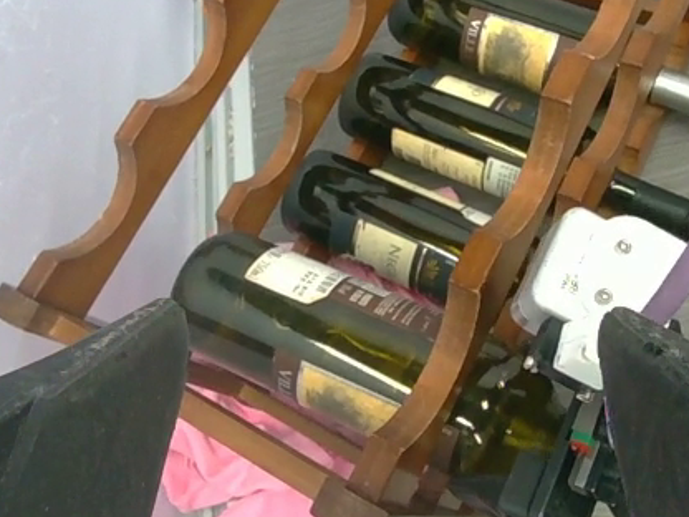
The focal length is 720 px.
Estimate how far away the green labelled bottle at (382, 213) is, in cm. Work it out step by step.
Real span ≈ 6.4 cm
Endpoints: (361, 261), (397, 183)
Span in pixels = sqrt((397 - 361)^2 + (261 - 183)^2) = 86 px
Distance from the camera = focal length * real span / span in pixels = 720 * 6.4 / 86 = 53.6 cm
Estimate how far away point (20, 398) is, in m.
0.090
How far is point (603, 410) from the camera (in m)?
0.258
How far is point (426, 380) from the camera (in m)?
0.306
